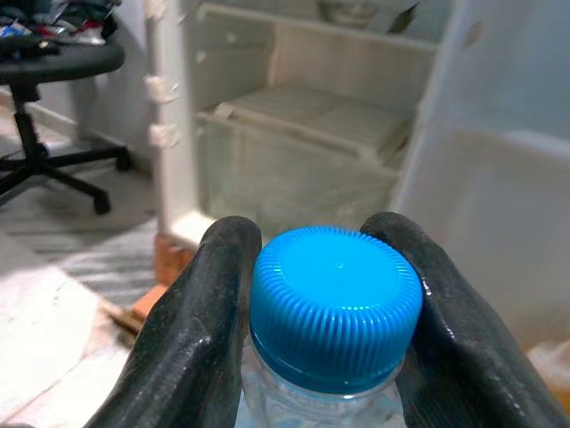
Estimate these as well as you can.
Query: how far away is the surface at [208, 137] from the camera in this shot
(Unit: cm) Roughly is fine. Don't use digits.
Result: seventy centimetres
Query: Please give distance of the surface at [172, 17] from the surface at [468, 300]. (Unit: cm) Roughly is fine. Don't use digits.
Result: sixty-two centimetres
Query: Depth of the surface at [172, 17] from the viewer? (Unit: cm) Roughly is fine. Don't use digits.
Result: fifty-six centimetres
